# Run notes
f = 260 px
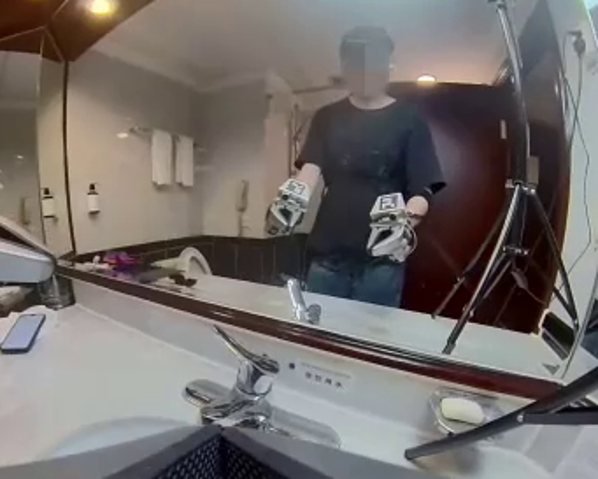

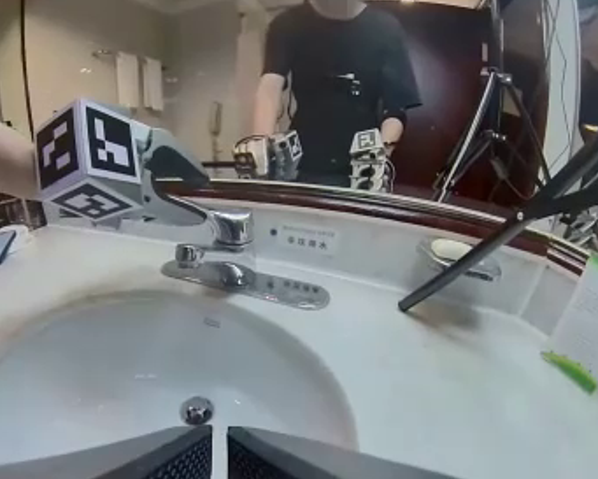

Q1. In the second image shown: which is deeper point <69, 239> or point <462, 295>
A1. point <69, 239>

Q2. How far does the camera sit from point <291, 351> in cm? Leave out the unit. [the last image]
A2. 27.2

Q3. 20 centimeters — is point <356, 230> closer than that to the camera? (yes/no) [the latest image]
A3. no

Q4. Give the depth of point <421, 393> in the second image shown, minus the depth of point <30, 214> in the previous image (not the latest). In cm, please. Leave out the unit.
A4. -73.5

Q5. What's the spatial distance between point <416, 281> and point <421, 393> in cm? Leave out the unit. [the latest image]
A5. 20.5

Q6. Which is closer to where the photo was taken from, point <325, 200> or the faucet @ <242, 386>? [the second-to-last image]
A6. faucet @ <242, 386>

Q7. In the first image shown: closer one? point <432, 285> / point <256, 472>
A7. point <256, 472>

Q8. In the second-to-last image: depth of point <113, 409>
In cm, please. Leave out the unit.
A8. 29.4

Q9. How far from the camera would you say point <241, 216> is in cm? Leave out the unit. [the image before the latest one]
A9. 203.2

